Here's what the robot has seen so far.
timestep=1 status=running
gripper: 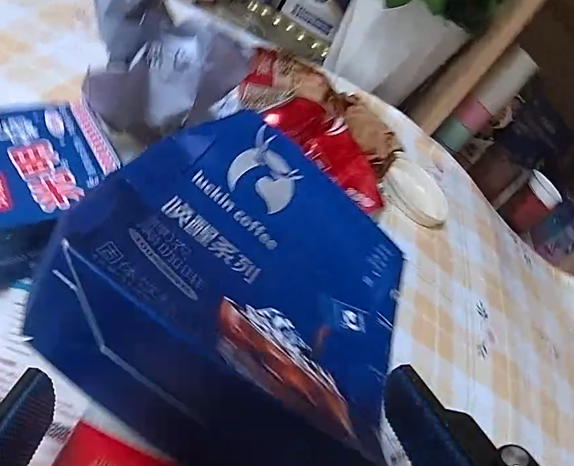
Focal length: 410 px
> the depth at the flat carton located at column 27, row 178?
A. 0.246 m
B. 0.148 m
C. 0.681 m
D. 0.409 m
B
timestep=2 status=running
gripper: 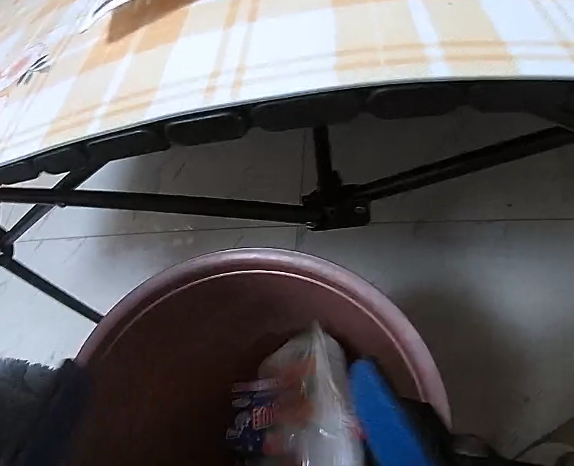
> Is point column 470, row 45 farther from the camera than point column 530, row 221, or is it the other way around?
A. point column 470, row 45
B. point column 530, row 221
B
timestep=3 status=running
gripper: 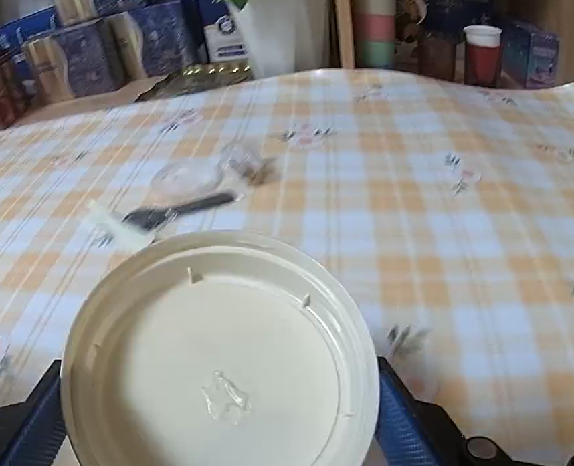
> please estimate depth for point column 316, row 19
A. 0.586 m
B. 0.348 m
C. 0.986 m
A
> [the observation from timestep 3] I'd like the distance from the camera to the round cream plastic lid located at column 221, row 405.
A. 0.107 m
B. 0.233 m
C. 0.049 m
A
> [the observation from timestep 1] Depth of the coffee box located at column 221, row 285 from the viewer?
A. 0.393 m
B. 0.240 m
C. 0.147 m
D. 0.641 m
C
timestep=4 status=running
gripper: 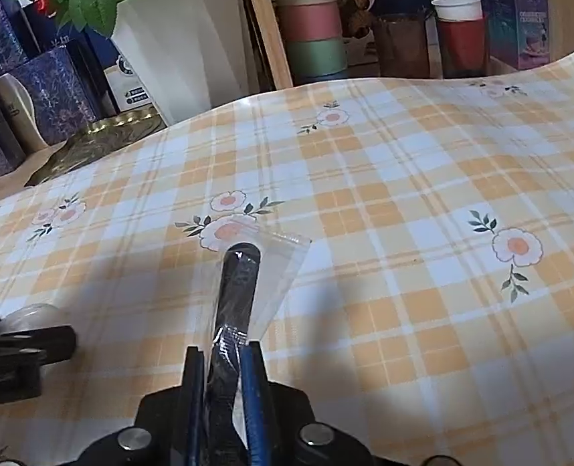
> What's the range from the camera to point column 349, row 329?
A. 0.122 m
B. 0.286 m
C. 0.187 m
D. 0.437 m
C
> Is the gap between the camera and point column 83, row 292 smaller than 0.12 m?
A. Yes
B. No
B
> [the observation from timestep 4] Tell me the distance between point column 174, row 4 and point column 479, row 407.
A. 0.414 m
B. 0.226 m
A
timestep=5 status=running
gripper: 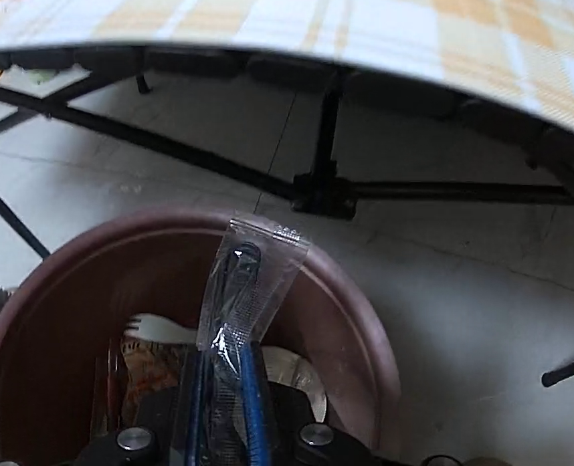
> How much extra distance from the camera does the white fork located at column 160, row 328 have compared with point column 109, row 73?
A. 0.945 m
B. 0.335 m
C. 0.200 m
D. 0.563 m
C
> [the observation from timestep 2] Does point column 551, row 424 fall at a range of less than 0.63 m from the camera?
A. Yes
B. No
A
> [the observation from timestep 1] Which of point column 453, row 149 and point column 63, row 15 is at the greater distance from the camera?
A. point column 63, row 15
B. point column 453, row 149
B
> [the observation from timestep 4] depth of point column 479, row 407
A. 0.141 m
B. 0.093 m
A
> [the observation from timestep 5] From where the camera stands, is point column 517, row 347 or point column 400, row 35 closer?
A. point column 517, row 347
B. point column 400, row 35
B
